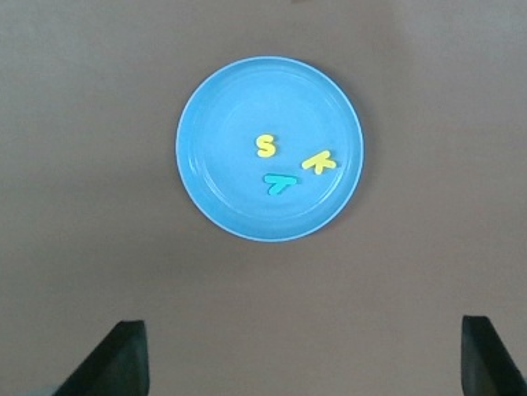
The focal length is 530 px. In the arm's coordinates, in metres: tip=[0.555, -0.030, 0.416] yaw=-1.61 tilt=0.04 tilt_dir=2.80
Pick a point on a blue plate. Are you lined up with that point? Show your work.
Blue plate: at (271, 138)
Where the gripper would land: (335, 137)
Error right in the picture: about -0.069 m
Error up in the picture: about 0.001 m
Picture right, in the arm's axes = (cos(yaw), sin(yaw)) = (cos(-1.61), sin(-1.61)) = (-0.039, -0.999)
Picture up, in the arm's axes = (-sin(yaw), cos(yaw)) = (0.999, -0.039)
Move = error right * picture right + error up * picture up = -0.069 * (-0.039, -0.999) + 0.001 * (0.999, -0.039) = (0.004, 0.069) m
Target = tip + move = (0.555, -0.030) + (0.004, 0.069) = (0.559, 0.039) m
Distance to move = sqrt(0.004^2 + 0.069^2) = 0.069 m
Lined up (within 0.02 m)? 0.069 >= 0.02, so no
